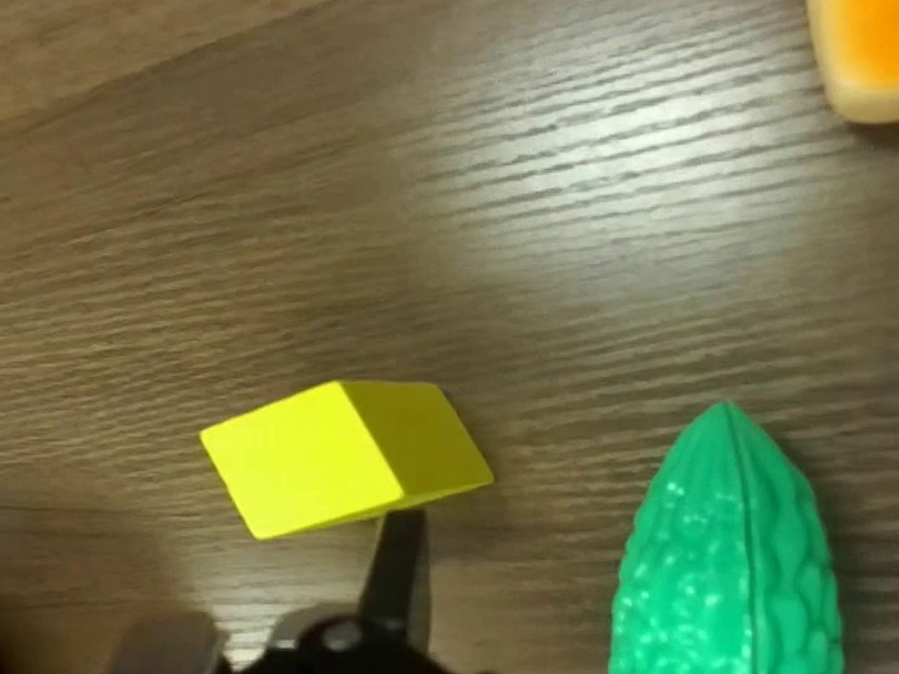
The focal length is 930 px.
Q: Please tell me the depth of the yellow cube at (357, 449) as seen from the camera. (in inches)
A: 7in.
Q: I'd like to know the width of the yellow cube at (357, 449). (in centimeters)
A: 3cm.
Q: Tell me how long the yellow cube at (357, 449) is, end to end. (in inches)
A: 2in.
